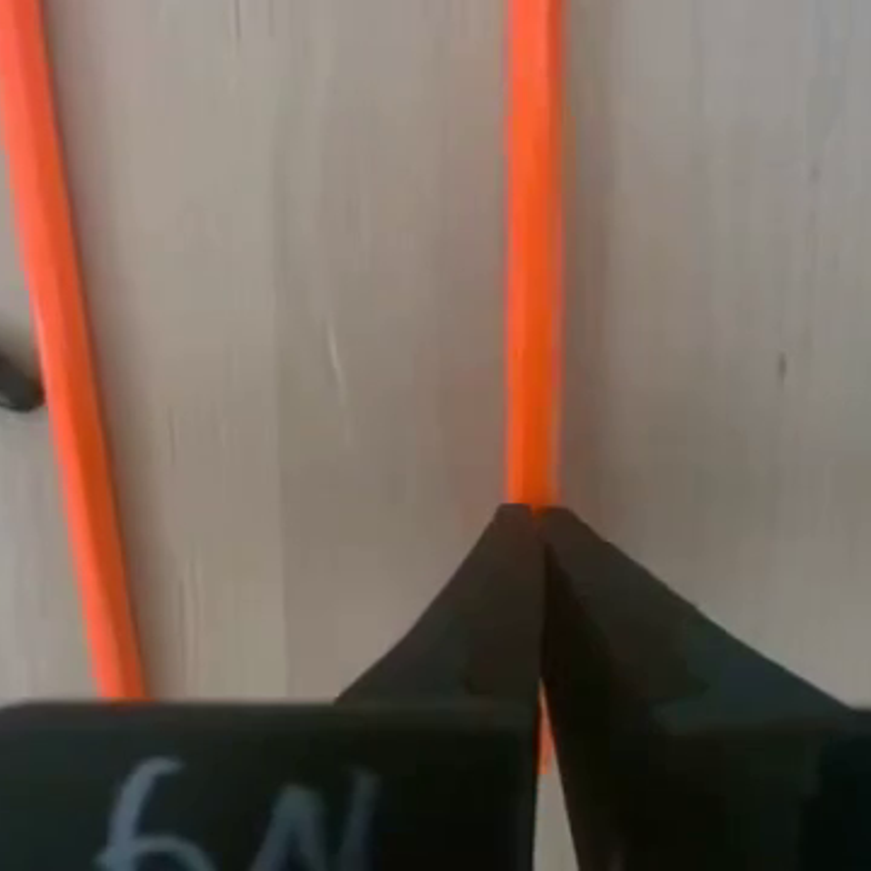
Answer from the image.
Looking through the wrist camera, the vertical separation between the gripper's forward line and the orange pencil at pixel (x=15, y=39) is 6.9 centimetres up.
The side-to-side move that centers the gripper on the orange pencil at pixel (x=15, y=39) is 7.0 centimetres left.
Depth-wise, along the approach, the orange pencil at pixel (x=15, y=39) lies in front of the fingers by 2.3 centimetres.
